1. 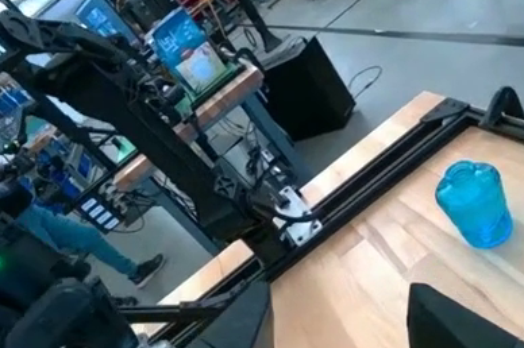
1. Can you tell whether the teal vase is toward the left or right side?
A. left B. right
B
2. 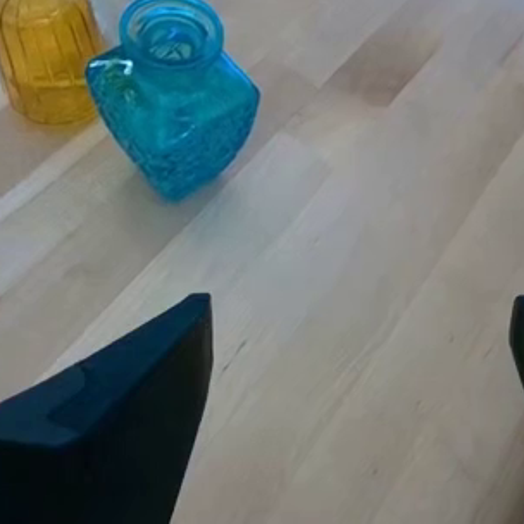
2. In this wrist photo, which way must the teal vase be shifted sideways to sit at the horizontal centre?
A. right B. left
A
